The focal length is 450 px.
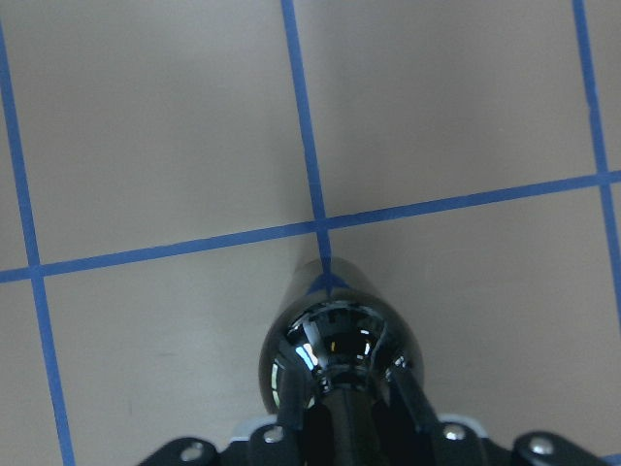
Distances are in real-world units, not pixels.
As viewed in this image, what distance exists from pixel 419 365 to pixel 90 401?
1.008ft

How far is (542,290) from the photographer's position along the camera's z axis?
37.8 cm

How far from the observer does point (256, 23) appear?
1.216 feet

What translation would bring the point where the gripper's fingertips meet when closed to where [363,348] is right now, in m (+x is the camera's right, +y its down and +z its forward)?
(0.007, -0.014, 0.013)

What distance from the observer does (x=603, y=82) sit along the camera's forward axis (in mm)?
376

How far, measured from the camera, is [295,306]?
20.1 cm

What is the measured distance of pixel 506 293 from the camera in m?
0.378

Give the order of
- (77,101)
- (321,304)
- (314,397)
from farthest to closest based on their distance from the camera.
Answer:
(77,101) > (321,304) > (314,397)

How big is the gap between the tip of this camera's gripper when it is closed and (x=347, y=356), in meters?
0.014

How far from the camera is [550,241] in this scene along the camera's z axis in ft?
1.238

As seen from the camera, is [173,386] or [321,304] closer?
[321,304]

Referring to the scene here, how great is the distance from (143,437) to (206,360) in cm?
8.4

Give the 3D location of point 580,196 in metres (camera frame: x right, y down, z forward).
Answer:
(0.224, -0.030, 0.377)

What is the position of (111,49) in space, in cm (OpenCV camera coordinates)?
(-16.8, -15.1, 36.9)

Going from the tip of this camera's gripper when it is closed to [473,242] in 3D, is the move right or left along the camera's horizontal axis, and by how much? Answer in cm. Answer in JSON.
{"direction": "right", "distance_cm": 12.1}

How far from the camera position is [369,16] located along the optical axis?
372mm

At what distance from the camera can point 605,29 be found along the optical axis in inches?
14.77

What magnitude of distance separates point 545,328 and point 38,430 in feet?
1.427

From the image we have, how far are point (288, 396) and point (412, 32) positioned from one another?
33.2 cm

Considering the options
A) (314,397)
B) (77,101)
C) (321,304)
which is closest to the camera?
(314,397)

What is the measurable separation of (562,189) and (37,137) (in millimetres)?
439

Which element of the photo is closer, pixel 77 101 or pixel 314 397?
pixel 314 397

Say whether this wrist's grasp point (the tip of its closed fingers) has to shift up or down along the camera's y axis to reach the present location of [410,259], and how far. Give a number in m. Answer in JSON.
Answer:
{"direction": "up", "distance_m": 0.035}

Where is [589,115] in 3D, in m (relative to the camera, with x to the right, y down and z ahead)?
(0.231, -0.098, 0.376)

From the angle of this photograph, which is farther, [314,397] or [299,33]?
[299,33]

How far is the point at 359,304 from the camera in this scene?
0.191 metres

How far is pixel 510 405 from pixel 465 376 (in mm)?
47
